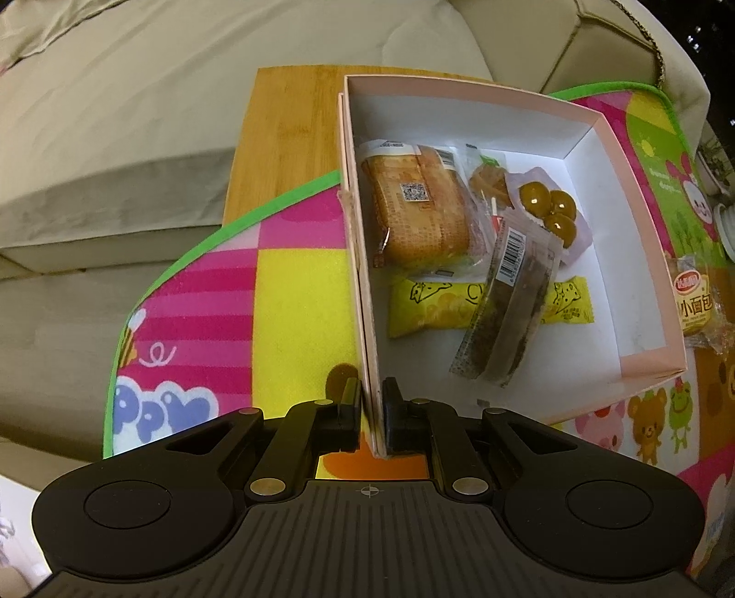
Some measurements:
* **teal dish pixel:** not in frame
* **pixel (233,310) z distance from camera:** 20.0 centimeters
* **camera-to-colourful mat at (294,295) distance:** 20.5 centimeters
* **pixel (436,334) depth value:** 18.8 centimeters
